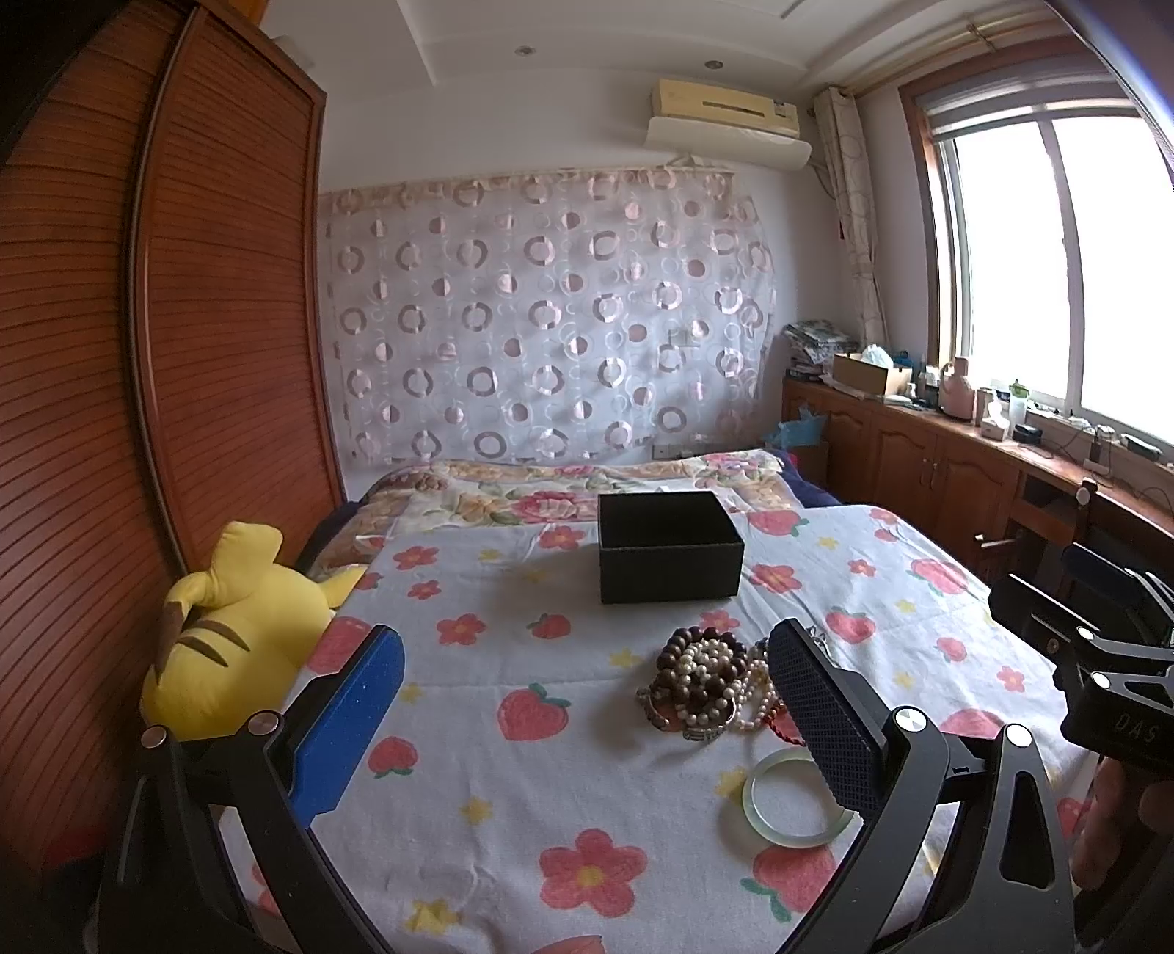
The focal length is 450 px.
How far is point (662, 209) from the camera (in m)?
1.865
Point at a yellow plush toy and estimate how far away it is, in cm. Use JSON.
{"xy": [234, 664], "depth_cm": 41.8}
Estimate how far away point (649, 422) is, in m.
2.264
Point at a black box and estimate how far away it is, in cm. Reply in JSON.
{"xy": [703, 558], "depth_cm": 37.4}
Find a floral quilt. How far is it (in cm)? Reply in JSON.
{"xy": [430, 494], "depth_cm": 128.9}
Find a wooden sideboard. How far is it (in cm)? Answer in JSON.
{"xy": [923, 465], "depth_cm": 130.6}
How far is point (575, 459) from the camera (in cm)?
229.6
